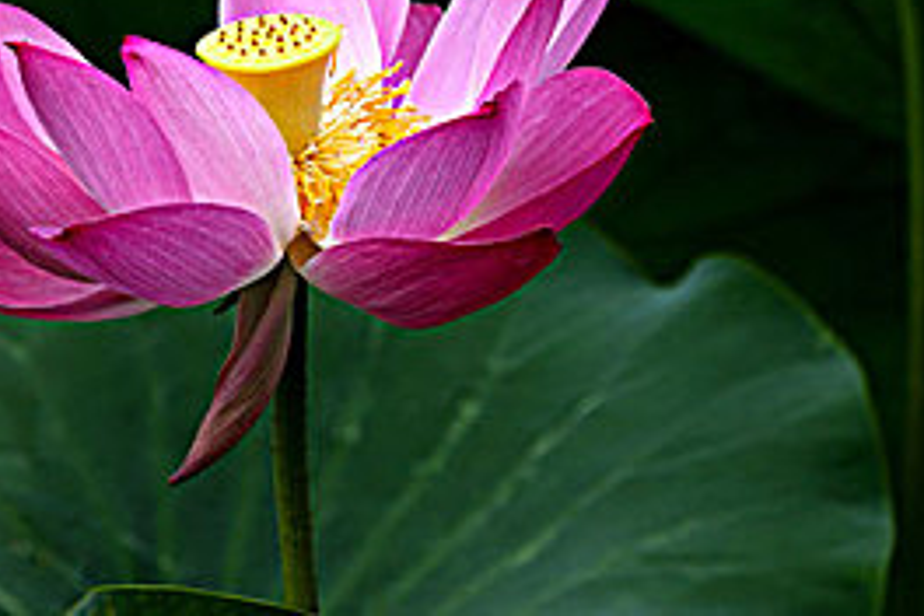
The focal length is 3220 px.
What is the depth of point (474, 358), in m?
1.011
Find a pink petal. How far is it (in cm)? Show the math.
Pixel: (428, 274)
Endpoints: (309, 281), (554, 257)
Apparent span = √((554 − 309)² + (281 − 257)²) = 246 px
True span ≈ 5.9 cm
Distance = focal length × true span ÷ apparent span = 3220 × 5.9 ÷ 246 = 77.2 cm
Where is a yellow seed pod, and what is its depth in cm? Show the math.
Pixel: (278, 64)
Endpoints: (232, 22), (320, 110)
Apparent span = √((320 − 232)² + (110 − 22)²) = 124 px
True span ≈ 3.0 cm
Distance = focal length × true span ÷ apparent span = 3220 × 3.0 ÷ 124 = 77.9 cm
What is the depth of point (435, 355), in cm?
101.1
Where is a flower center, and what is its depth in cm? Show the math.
Pixel: (313, 103)
Endpoints: (246, 19), (362, 166)
Apparent span = √((362 − 246)² + (166 − 19)²) = 187 px
True span ≈ 4.7 cm
Distance = focal length × true span ÷ apparent span = 3220 × 4.7 ÷ 187 = 80.9 cm
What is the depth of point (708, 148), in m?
1.304
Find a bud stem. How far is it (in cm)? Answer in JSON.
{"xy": [915, 113], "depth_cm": 109.1}
